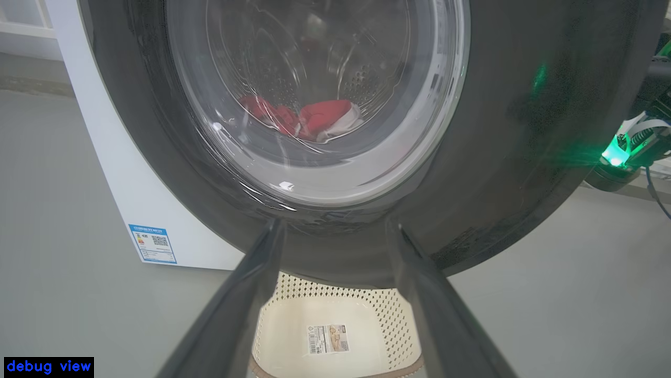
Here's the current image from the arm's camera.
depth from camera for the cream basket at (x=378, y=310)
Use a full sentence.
The cream basket at (x=378, y=310) has a depth from the camera of 52.5 cm.

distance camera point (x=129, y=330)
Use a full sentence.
Relative to the camera, point (x=129, y=330) sits at a depth of 43.5 cm.

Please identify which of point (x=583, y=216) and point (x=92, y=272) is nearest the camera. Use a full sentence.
Checking point (x=583, y=216) against point (x=92, y=272), the one with less depth is point (x=92, y=272).

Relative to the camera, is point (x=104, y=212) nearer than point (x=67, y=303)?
no

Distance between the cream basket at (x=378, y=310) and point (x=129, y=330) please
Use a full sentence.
The direct distance between the cream basket at (x=378, y=310) and point (x=129, y=330) works out to 46.3 cm.

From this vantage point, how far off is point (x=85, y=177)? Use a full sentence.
Point (x=85, y=177) appears at a camera distance of 68.2 cm.

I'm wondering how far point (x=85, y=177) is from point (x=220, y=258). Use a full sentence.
From point (x=220, y=258) to point (x=85, y=177) it is 51.7 cm.

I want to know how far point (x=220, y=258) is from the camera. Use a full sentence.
In camera coordinates, point (x=220, y=258) has a depth of 52.0 cm.

